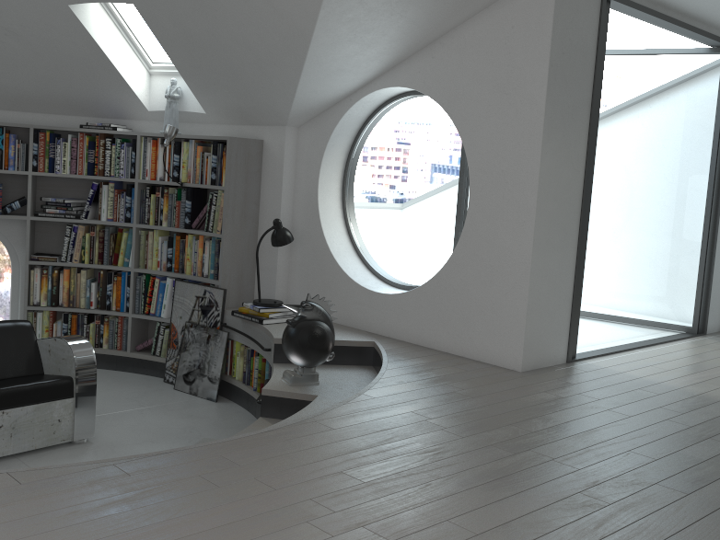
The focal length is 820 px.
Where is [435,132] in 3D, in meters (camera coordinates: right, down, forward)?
(3.24, -5.94, 35.26)

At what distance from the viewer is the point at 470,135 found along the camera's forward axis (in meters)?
5.26

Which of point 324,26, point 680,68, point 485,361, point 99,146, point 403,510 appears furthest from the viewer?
point 680,68

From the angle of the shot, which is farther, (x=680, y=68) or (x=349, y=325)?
(x=680, y=68)

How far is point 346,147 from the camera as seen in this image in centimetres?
638

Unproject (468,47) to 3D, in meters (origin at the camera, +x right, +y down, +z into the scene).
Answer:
(0.70, -1.44, 5.25)

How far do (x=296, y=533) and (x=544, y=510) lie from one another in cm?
92

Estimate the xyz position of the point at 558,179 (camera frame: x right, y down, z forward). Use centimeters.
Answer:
(123, -56, 507)

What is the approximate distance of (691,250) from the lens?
2713 centimetres

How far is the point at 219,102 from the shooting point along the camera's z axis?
652 cm

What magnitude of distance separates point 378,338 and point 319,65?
1.92 metres

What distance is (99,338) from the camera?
7.07m

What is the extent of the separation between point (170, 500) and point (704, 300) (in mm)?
5471

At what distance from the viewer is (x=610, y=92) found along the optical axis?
38555 millimetres

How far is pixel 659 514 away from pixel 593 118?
2.95 metres

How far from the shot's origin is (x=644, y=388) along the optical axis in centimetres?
487

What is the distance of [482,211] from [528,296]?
2.05ft

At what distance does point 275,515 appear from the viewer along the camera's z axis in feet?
8.90

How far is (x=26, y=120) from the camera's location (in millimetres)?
7029

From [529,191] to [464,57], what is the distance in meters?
1.02

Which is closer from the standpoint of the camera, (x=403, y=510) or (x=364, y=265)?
(x=403, y=510)

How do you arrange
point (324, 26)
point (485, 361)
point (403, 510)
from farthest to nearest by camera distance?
point (485, 361), point (324, 26), point (403, 510)

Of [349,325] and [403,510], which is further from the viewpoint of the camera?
[349,325]
